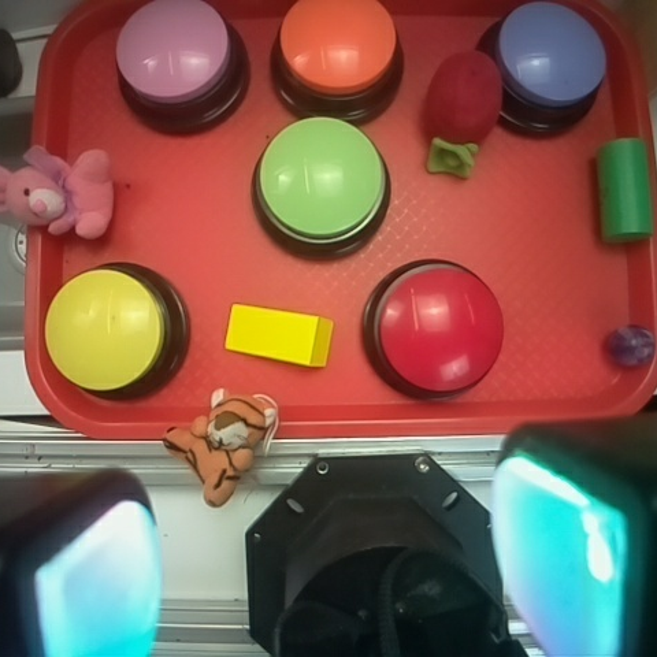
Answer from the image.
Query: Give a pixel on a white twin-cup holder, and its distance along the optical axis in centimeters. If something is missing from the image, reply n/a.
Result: n/a
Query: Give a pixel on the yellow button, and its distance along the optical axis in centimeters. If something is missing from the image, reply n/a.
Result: (108, 329), 25 cm
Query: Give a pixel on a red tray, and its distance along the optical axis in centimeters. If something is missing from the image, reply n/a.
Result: (531, 274), 29 cm
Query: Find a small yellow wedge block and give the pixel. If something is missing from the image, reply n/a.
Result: (278, 334)
